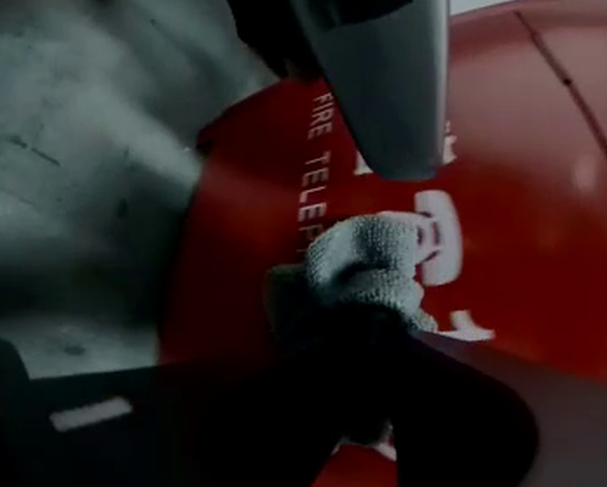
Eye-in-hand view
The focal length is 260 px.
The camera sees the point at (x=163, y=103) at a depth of 274 mm.
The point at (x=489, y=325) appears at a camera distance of 85 mm.
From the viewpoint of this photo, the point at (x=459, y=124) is 114 mm away.
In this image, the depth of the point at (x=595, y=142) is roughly 66 mm.
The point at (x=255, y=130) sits 234 mm from the camera.
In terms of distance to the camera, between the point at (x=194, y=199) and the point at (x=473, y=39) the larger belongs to the point at (x=194, y=199).
